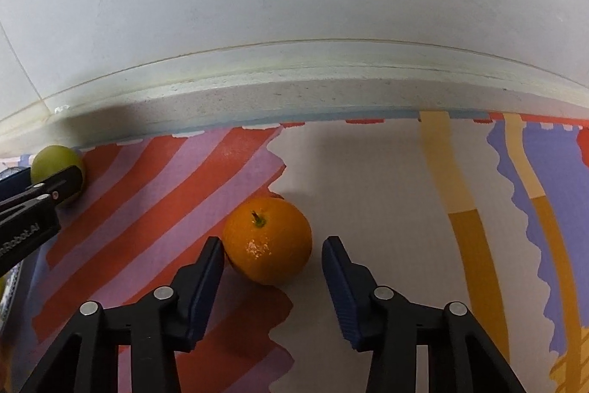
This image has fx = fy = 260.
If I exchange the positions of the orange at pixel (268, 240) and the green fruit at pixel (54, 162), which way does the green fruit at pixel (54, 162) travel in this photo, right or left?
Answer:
right
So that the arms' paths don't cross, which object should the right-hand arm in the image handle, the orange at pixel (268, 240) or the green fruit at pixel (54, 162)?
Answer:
the orange
